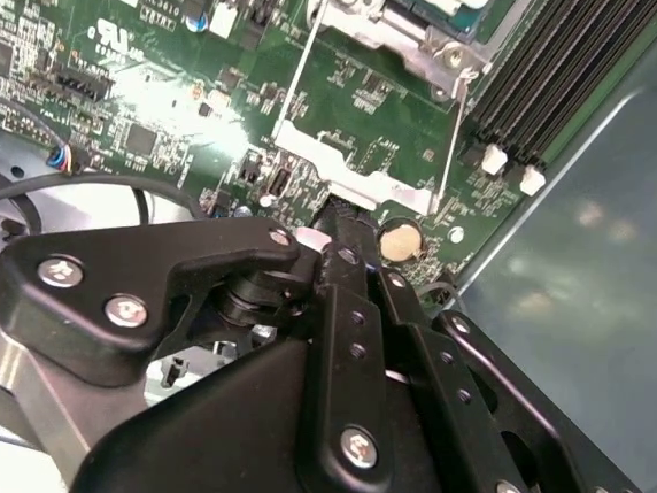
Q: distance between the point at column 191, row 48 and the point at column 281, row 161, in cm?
~5.6 cm

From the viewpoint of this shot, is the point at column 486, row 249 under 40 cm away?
yes

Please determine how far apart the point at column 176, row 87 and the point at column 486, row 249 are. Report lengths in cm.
~15.7 cm

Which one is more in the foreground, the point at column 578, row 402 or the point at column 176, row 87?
the point at column 578, row 402

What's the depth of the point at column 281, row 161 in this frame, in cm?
~19.5 cm

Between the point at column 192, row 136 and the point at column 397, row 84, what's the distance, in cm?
~8.6 cm

